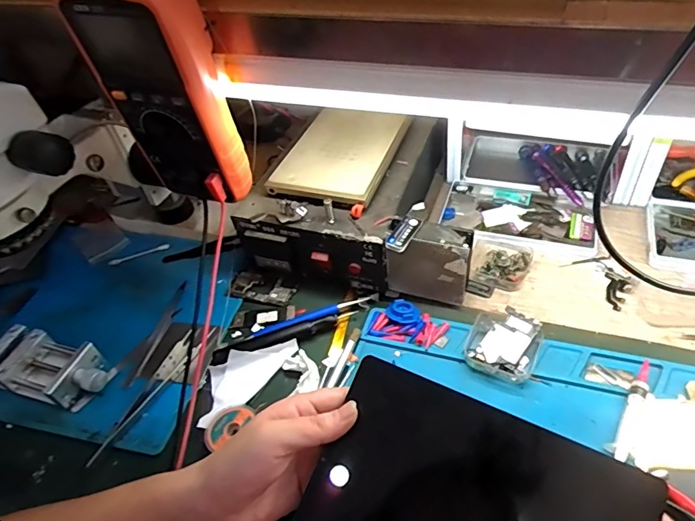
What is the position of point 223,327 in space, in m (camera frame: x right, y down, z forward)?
(-0.127, 0.070, 0.499)

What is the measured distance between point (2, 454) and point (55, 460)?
0.065 metres

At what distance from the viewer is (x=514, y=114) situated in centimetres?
55.8

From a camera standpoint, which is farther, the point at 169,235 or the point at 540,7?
the point at 169,235

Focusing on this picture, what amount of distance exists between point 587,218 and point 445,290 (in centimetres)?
21.3

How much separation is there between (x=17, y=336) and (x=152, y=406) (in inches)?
6.29

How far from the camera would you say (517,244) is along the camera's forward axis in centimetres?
53.0

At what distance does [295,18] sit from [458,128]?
0.976 feet

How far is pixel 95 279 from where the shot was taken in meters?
0.583

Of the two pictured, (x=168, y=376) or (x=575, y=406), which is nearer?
(x=575, y=406)

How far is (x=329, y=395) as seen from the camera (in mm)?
349

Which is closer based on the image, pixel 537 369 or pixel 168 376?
pixel 537 369

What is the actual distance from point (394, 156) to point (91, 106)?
323mm

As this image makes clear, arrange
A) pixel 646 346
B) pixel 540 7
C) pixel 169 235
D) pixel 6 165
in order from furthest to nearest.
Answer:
pixel 169 235, pixel 646 346, pixel 6 165, pixel 540 7

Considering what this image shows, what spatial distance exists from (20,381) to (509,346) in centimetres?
46.4

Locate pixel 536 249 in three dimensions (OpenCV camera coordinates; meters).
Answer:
(0.214, -0.012, 0.523)

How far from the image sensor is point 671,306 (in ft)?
1.489

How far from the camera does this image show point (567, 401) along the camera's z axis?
39.8 centimetres

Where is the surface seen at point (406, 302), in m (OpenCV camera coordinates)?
(0.061, 0.043, 0.481)

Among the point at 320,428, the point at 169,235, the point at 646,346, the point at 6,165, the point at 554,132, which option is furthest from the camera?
the point at 169,235

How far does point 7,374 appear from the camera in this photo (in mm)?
464

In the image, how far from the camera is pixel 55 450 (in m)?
0.436

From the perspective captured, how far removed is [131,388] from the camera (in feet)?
1.517
